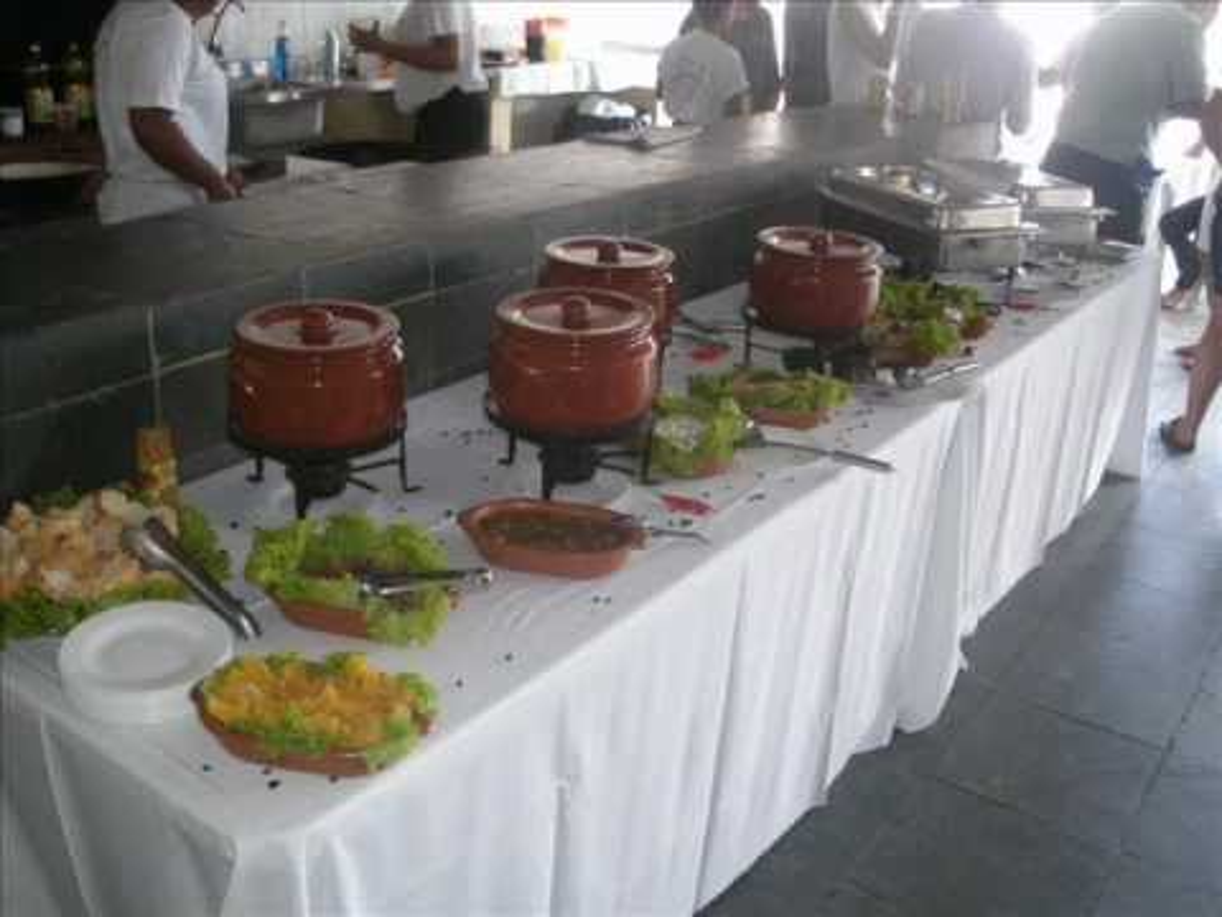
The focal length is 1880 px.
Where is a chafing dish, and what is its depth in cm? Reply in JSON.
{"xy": [927, 217], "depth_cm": 386.8}
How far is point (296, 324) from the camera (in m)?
2.568
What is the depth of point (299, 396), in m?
2.484
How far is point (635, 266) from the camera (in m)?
2.976
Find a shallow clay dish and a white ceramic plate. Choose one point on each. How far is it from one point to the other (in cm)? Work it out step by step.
Shallow clay dish: at (553, 554), depth ≈ 252.6 cm
White ceramic plate: at (141, 661), depth ≈ 227.8 cm
Difference across the image ≈ 50.5 cm
Depth difference = 252.6 - 227.8 = 24.8 cm
Total distance = √(difference across the image² + depth difference²) = √(50.5² + 24.8²) = 56.3 cm
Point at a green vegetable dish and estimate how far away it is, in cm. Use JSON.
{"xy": [342, 564], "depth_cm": 245.0}
